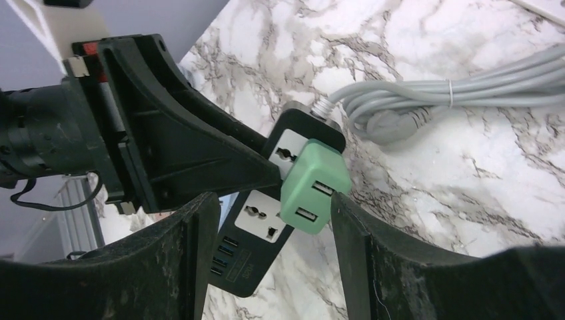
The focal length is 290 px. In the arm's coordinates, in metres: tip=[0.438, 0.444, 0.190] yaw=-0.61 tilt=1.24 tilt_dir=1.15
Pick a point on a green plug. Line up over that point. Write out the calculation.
Green plug: pixel (318, 178)
Where the gripper would land: (283, 201)
Error right in the image ≈ 0.022 m
Error up in the image ≈ 0.009 m
Image right, in the arm's axes = (cos(yaw), sin(yaw)) = (cos(-0.61), sin(-0.61)) = (0.820, -0.573)
Image up, in the arm's axes = (-sin(yaw), cos(yaw)) = (0.573, 0.820)
Move = error right × image right + error up × image up = 0.022 × (0.820, -0.573) + 0.009 × (0.573, 0.820) = (0.023, -0.005) m
New position = tip + move = (0.438, 0.444) + (0.023, -0.005) = (0.461, 0.439) m
Length of the move = √(0.023² + (-0.005)²) = 0.024 m
Lined up before moving (within 0.02 m)? 0.024 ≥ 0.02, so no
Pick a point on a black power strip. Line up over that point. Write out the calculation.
Black power strip: pixel (246, 253)
Where the gripper would land: (283, 201)
Error right in the image ≈ -0.061 m
Error up in the image ≈ -0.026 m
Image right, in the arm's axes = (cos(yaw), sin(yaw)) = (cos(-0.61), sin(-0.61)) = (0.820, -0.573)
Image up, in the arm's axes = (-sin(yaw), cos(yaw)) = (0.573, 0.820)
Move = error right × image right + error up × image up = -0.061 × (0.820, -0.573) + (-0.026) × (0.573, 0.820) = (-0.065, 0.014) m
New position = tip + move = (0.438, 0.444) + (-0.065, 0.014) = (0.373, 0.458) m
Length of the move = √((-0.065)² + 0.014²) = 0.066 m
Lined up before moving (within 0.02 m)? 0.066 ≥ 0.02, so no
